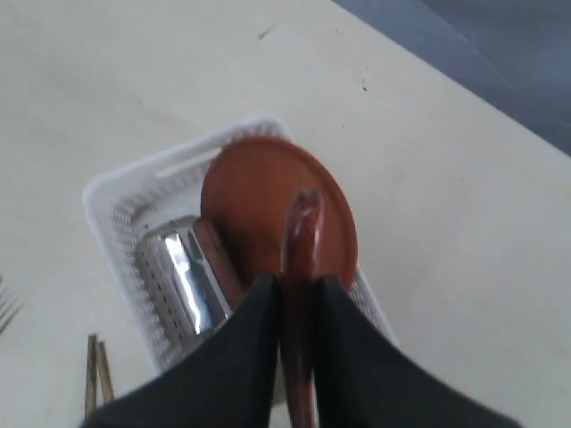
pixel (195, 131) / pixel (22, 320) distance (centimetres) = 20
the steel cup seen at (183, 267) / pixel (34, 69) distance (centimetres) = 23
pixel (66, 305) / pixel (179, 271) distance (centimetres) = 12
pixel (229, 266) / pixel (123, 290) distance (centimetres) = 8
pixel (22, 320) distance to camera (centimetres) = 35
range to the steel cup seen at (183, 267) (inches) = 12
